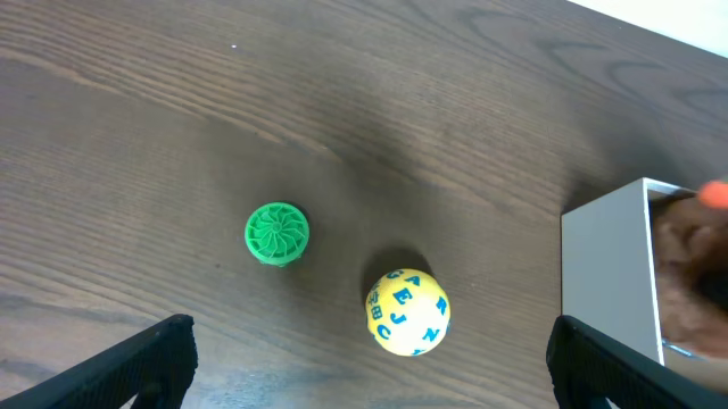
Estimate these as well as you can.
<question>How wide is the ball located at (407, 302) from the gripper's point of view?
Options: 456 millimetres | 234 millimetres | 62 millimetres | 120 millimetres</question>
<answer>62 millimetres</answer>
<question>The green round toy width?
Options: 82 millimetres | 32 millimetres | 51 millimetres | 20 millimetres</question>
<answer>51 millimetres</answer>
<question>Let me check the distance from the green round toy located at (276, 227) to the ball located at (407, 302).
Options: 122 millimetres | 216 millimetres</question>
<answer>122 millimetres</answer>
